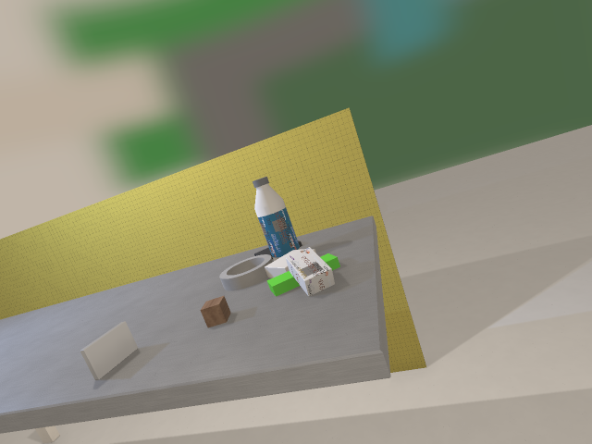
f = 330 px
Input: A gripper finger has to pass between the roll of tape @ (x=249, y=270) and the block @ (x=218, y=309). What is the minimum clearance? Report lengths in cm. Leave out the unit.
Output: 8.8
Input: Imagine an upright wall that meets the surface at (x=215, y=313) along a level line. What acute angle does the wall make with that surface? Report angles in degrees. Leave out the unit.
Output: 0
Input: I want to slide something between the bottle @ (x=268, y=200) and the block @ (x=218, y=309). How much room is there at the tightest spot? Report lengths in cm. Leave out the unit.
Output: 17.3
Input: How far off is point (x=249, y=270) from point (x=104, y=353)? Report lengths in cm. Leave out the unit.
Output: 24.4
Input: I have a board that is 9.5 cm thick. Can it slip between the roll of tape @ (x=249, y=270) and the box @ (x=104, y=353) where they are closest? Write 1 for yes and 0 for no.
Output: 1
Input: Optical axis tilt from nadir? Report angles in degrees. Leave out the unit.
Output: 80
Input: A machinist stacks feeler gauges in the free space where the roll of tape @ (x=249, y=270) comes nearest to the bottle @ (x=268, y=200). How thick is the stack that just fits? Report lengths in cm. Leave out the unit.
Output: 0.7
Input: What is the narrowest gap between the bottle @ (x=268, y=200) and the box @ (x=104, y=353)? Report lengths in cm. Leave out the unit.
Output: 27.6
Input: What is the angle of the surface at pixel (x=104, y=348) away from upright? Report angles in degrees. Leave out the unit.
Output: 0
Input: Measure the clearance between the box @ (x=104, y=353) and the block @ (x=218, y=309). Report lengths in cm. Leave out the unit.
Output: 11.1
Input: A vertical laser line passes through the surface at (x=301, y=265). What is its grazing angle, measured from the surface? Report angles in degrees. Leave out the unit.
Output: 72
